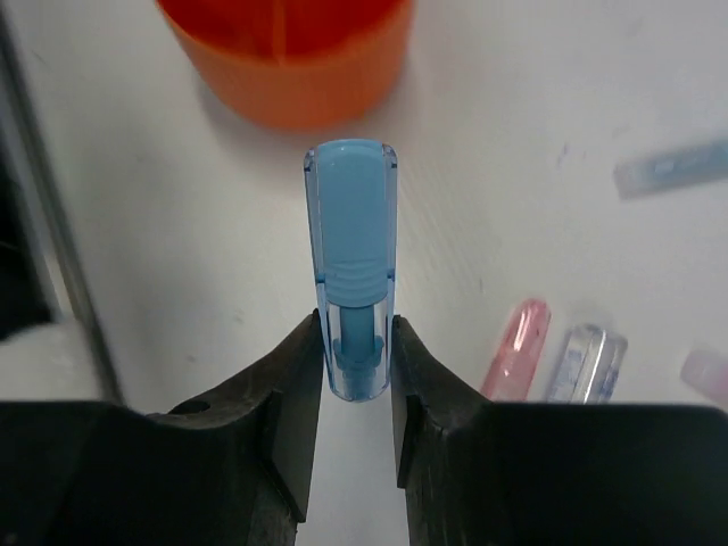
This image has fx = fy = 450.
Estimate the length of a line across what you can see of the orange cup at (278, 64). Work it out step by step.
Real size: about 12.7 cm
Edges: (193, 64), (402, 64)
Apparent size = 402 - 193 = 209 px
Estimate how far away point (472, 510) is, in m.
0.04
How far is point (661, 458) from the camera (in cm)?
3.1
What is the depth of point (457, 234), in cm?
29.3
